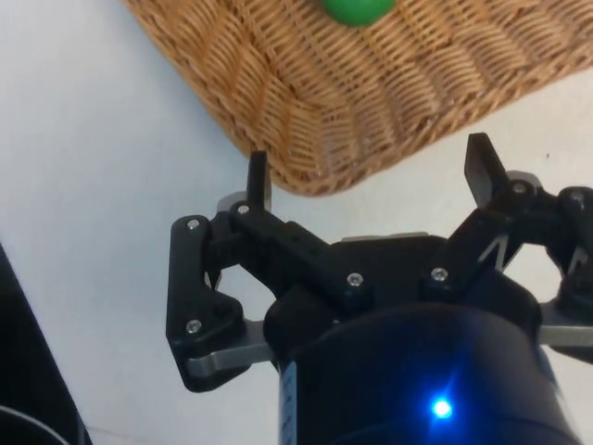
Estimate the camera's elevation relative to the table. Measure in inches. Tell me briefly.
The camera is 14.1 inches above the table.

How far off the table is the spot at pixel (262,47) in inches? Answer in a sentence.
Measured up from the table, the spot at pixel (262,47) is at 0.8 inches.

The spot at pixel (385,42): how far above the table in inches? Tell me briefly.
The spot at pixel (385,42) is 0.6 inches above the table.

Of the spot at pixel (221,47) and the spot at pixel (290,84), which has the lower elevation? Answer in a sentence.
Of the spot at pixel (221,47) and the spot at pixel (290,84), the spot at pixel (290,84) is lower.

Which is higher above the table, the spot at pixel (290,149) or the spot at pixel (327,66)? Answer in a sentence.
Of the spot at pixel (290,149) and the spot at pixel (327,66), the spot at pixel (290,149) is higher.

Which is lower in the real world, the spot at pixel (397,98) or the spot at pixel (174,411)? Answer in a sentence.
Of the spot at pixel (397,98) and the spot at pixel (174,411), the spot at pixel (174,411) is lower.

